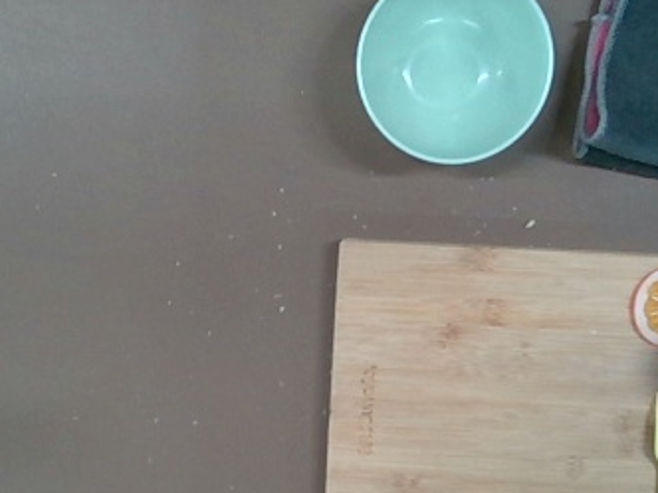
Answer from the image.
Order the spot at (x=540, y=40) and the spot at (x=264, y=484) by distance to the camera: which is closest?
The spot at (x=540, y=40).
